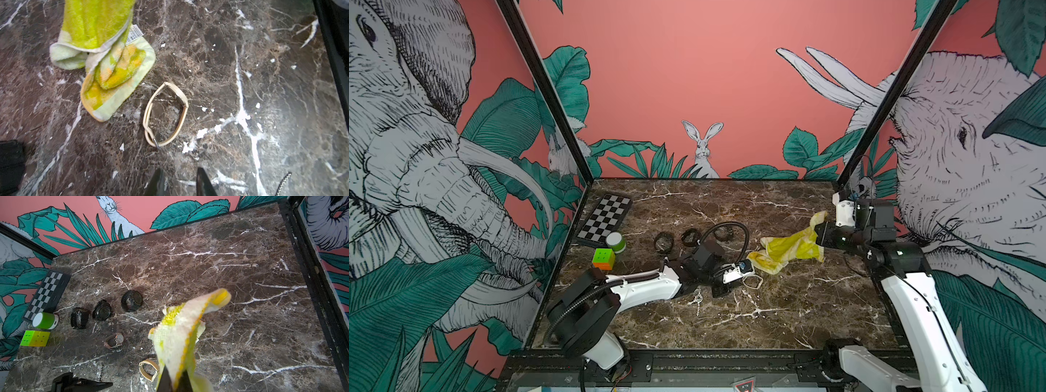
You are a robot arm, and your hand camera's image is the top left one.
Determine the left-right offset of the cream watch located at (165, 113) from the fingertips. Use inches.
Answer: 0.7 to the left
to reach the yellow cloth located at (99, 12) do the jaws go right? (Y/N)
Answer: N
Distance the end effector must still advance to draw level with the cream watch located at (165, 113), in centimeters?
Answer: 10.8
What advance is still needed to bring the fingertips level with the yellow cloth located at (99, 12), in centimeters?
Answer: 14.0
